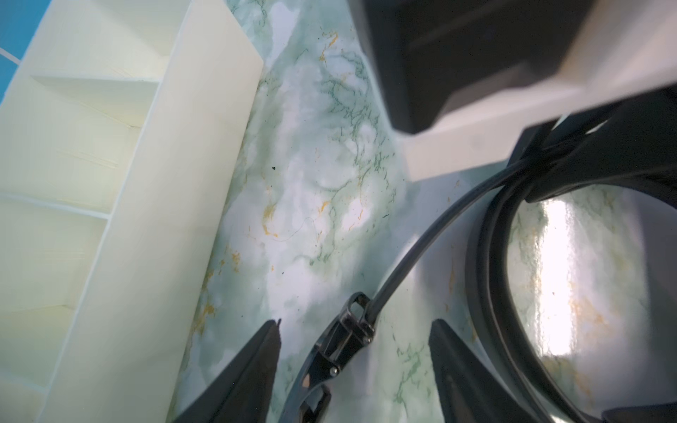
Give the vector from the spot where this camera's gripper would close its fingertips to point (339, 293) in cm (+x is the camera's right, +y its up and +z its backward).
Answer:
(-0.5, -0.5, -5.7)

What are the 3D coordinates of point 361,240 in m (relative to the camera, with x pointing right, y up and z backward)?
(0.010, -0.024, -0.157)

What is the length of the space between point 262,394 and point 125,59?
0.831 feet

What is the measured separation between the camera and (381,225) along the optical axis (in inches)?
6.20

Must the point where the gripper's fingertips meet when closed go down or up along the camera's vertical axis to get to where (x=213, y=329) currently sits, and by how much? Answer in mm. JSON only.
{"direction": "down", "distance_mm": 32}

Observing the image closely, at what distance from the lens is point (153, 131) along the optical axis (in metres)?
0.120

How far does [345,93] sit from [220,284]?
16.0cm

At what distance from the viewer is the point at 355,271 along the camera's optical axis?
0.505 ft

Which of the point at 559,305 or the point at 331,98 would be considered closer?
the point at 559,305

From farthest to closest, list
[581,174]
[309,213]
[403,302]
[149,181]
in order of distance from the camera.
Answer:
[309,213]
[403,302]
[149,181]
[581,174]

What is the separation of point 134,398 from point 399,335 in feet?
0.496

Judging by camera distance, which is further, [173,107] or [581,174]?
[173,107]

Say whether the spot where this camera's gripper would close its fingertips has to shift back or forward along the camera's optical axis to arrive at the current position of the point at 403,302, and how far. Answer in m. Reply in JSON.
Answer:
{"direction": "forward", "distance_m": 0.050}

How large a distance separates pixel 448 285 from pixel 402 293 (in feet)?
0.090

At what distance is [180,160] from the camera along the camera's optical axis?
0.138 metres

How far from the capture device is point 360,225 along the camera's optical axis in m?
0.160

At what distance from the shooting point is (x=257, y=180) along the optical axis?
0.179 metres

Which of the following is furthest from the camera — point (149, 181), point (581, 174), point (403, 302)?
point (403, 302)

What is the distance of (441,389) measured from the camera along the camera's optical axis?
0.070 metres

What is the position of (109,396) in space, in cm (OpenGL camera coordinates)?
(-11.8, -9.1, -11.8)

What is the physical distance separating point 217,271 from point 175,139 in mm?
88

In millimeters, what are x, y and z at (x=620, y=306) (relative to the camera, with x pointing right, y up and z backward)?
(148, -54, -128)

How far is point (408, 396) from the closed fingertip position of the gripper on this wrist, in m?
0.075

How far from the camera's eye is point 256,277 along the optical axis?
16.4cm

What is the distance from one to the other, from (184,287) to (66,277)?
118mm

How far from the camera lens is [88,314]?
0.104 m

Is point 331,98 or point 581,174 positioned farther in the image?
point 331,98
